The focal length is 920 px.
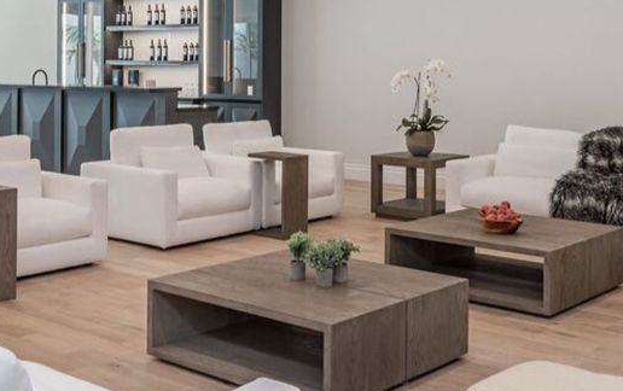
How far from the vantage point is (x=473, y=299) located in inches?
202

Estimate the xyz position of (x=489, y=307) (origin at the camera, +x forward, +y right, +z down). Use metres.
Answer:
(5.11, 0.95, 0.59)

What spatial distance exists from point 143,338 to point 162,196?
6.61 feet

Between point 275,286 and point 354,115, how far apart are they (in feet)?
20.8

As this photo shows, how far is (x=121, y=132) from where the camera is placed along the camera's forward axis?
259 inches

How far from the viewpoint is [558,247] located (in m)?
4.93

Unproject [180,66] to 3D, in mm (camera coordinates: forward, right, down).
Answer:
(11190, -1630, -1597)

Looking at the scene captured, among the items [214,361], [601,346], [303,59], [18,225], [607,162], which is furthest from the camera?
[303,59]

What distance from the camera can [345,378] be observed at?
3507mm

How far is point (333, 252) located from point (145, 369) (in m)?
0.94

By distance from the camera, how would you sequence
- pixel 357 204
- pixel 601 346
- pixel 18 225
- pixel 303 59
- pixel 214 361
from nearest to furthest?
pixel 214 361 → pixel 601 346 → pixel 18 225 → pixel 357 204 → pixel 303 59

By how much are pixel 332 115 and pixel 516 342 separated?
6.04 m

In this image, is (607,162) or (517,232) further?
(607,162)

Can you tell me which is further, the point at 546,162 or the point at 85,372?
the point at 546,162

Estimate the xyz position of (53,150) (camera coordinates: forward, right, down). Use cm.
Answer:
(996, -287, -50)

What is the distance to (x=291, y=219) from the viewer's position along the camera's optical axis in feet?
22.5

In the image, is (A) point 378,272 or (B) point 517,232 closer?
(A) point 378,272

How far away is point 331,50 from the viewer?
33.5 feet

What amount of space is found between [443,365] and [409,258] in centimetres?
139

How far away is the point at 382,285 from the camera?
4020 mm

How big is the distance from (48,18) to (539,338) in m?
10.7

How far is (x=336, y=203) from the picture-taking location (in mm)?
7740

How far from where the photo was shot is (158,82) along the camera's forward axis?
1168 centimetres
